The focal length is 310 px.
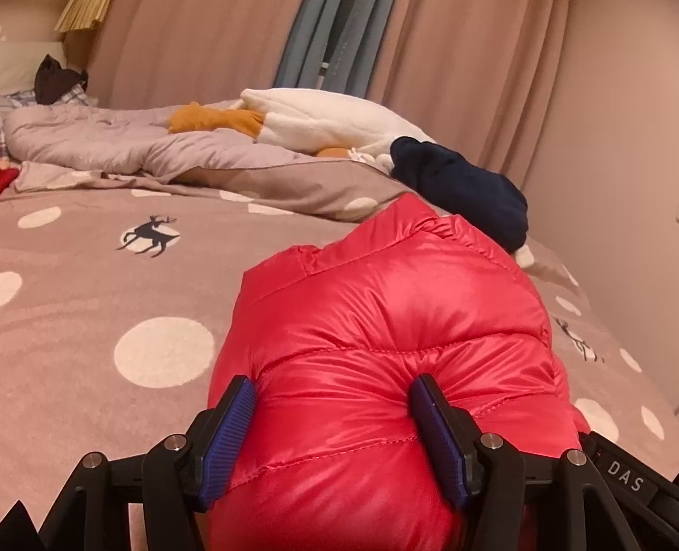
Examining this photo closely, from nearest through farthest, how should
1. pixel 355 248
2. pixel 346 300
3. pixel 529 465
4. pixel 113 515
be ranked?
pixel 113 515 < pixel 529 465 < pixel 346 300 < pixel 355 248

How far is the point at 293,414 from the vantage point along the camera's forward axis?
0.303ft

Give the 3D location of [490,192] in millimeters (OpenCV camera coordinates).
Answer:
(292, -168, 540)

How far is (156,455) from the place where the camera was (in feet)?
0.200

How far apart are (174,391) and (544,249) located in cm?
77.9

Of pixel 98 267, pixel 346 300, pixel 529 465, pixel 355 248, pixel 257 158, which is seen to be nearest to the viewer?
pixel 529 465

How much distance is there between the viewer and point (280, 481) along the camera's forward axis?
0.238 feet

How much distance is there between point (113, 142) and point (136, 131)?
160 millimetres

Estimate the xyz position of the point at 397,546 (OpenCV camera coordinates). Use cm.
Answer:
(1.6, 6.9, 5.6)

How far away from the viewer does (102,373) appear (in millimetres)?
134

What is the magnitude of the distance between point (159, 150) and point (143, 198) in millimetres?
125

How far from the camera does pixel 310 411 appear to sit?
92 millimetres

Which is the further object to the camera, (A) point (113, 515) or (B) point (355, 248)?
(B) point (355, 248)

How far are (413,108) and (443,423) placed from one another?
130.5 cm

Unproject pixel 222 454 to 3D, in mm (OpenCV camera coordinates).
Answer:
(-33, 49, 72)

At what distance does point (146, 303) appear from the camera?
199 millimetres

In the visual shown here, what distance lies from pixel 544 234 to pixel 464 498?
1423mm

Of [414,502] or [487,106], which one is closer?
[414,502]

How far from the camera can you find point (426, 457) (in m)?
0.080

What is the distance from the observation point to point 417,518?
61 millimetres

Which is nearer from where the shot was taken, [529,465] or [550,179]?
[529,465]

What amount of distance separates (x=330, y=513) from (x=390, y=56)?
134.7 centimetres

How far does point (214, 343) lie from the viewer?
18.9cm
